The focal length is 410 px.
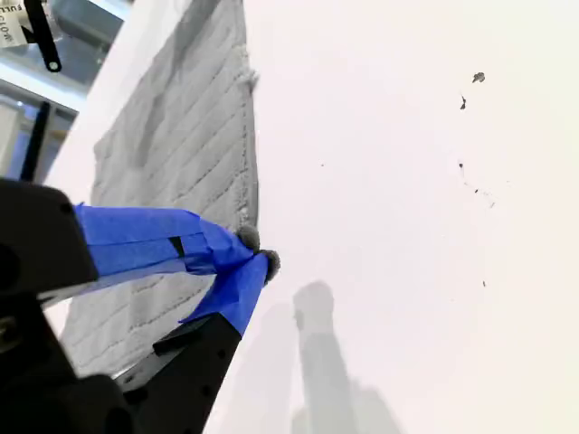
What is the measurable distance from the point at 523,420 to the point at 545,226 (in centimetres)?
4.8

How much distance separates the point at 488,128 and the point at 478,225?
0.099 ft

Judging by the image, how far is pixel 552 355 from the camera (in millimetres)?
97

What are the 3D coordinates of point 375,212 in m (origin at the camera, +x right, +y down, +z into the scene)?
(0.030, -0.001, 0.148)

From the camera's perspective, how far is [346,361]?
0.140 meters

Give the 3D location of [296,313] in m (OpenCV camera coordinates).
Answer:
(0.002, 0.039, 0.164)

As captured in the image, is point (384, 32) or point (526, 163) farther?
point (384, 32)

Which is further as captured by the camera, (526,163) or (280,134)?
(280,134)

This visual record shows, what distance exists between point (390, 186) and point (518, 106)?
4.6 centimetres

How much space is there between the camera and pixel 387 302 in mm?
134

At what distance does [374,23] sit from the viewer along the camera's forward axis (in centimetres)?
17.7

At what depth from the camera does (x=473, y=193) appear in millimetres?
122

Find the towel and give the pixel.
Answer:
(172, 136)

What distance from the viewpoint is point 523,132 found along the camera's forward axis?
11.6 cm

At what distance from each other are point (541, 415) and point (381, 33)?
0.147 metres

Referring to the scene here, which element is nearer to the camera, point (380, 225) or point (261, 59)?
point (380, 225)

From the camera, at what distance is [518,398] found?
0.327 ft

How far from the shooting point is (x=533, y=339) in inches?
3.96
